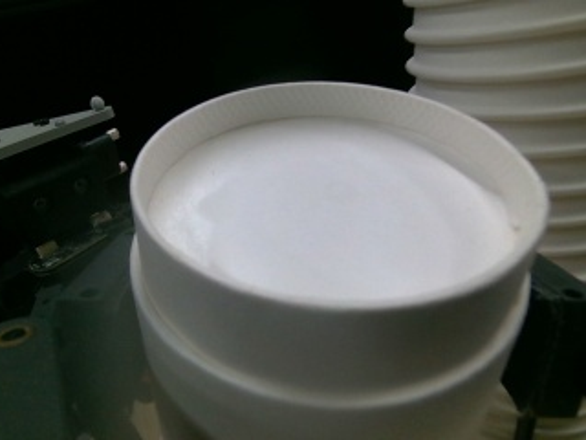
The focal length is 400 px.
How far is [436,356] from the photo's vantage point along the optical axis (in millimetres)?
57

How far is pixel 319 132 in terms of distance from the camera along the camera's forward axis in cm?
9.2

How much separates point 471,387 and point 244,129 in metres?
0.068

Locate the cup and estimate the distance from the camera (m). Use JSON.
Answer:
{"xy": [325, 228], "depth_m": 0.072}

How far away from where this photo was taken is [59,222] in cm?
17.4

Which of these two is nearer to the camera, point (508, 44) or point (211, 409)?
point (211, 409)

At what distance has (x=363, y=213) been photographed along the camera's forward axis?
0.245 feet

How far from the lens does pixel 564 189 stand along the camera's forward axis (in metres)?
0.132

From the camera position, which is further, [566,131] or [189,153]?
[566,131]

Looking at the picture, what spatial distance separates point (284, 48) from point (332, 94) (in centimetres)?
76.1

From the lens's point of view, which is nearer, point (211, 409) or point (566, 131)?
point (211, 409)

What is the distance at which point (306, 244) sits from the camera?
0.069 meters

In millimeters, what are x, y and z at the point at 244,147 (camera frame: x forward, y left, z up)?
(87, 11, 16)

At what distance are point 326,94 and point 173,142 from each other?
3.9 centimetres

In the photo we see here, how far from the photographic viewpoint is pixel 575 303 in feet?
0.235

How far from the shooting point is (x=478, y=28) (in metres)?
0.123

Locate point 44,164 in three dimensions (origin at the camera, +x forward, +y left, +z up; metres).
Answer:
(0.168, 0.109, 0.025)

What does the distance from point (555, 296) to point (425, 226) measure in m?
0.026
